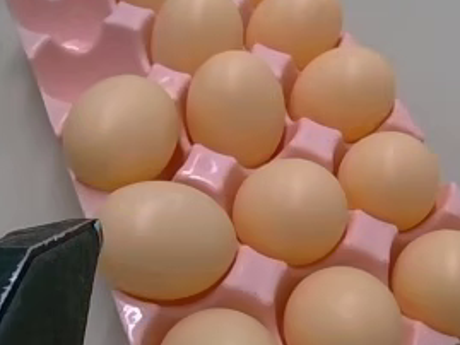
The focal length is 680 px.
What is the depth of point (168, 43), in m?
0.292
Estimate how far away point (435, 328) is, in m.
0.239
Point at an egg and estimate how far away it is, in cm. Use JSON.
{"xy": [170, 238], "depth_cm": 22.3}
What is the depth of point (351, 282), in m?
0.228
